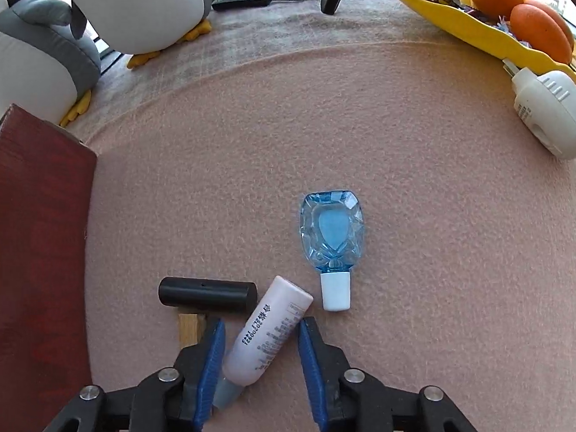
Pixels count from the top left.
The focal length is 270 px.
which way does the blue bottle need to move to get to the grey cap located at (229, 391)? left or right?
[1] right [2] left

2

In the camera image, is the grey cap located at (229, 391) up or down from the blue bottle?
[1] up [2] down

2

